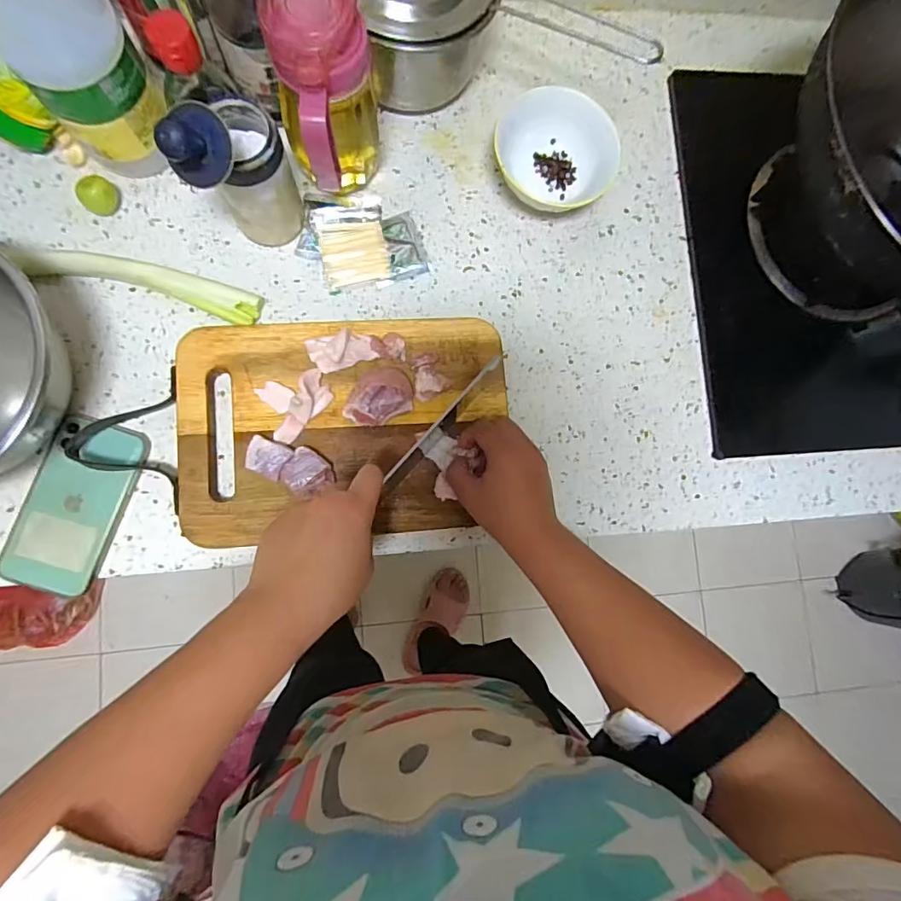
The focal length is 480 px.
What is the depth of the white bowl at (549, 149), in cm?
49.4
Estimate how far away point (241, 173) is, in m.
0.362
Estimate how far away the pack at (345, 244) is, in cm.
47.8
